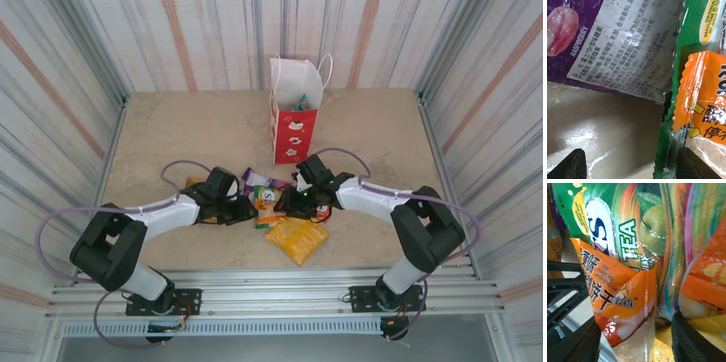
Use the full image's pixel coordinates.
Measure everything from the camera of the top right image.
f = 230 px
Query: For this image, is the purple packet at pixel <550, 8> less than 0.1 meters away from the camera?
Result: Yes.
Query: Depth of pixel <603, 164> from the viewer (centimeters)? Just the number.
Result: 12.1
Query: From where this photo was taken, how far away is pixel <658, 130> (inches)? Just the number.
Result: 5.5
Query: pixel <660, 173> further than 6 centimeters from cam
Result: Yes.
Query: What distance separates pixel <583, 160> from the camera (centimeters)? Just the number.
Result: 9.2
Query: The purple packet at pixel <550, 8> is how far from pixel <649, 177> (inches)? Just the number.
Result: 4.6
